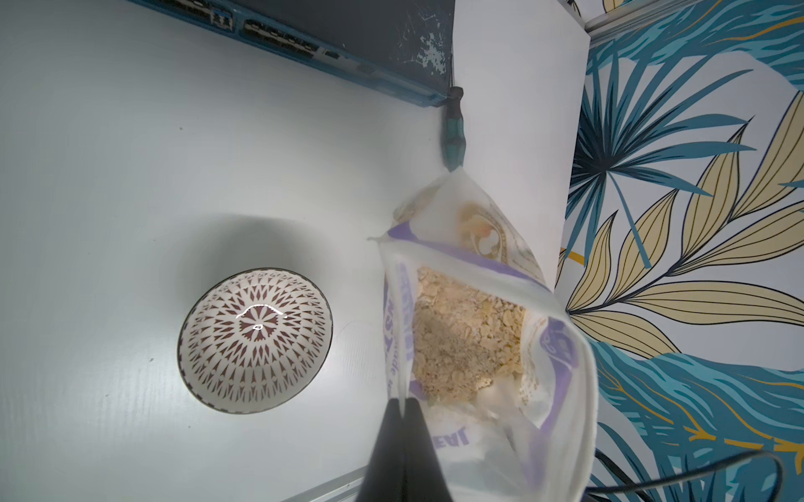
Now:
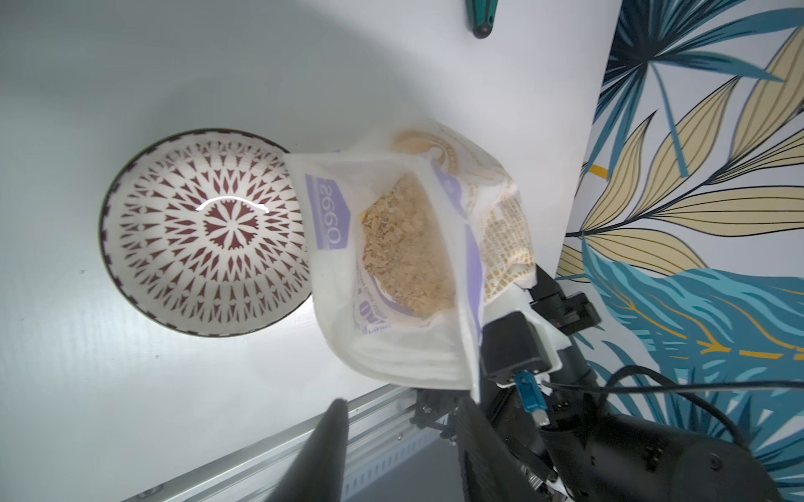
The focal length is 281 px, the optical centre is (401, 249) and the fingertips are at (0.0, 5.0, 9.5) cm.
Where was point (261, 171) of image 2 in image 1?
[284, 285]
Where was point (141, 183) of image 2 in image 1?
[207, 303]
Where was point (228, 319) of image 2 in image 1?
[249, 399]
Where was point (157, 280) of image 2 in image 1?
[204, 368]
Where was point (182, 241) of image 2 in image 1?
[223, 337]
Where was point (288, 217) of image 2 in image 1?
[300, 316]
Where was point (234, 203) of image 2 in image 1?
[262, 307]
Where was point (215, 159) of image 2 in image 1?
[254, 280]
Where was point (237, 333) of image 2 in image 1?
[255, 411]
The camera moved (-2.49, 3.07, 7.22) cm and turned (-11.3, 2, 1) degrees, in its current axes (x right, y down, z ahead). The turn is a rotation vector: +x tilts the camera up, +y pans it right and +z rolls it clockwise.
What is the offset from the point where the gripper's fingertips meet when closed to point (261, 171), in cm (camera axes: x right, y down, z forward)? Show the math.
Match in image 1: (284, 285)
Lens distortion: small, but non-square pixels can throw off triangulation
Depth ≈ 18.9 cm
Right of the camera ≈ -9.4 cm
Down from the camera ≈ -5.0 cm
From the fingertips = (right, down, depth) − fingertips = (-9.4, -5.0, 18.9) − (0.0, 5.0, 9.5) = (-9.4, -10.0, 9.4) cm
Between the fingers? no
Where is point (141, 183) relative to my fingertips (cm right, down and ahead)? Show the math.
Match in image 1: (207, 303)
Lens distortion: small, but non-square pixels can throw off triangulation
Depth ≈ 14.2 cm
Right of the camera = (x − centre x) × depth / focal length = (141 − 401) × 14.2 / 281 = -13.1 cm
Down from the camera = (y − centre y) × depth / focal length = (183 − 249) × 14.2 / 281 = -3.3 cm
From the fingertips = (right, down, depth) − fingertips = (-13.1, -3.3, 14.2) − (0.0, 5.0, 9.5) = (-13.1, -8.3, 4.7) cm
Between the fingers? no
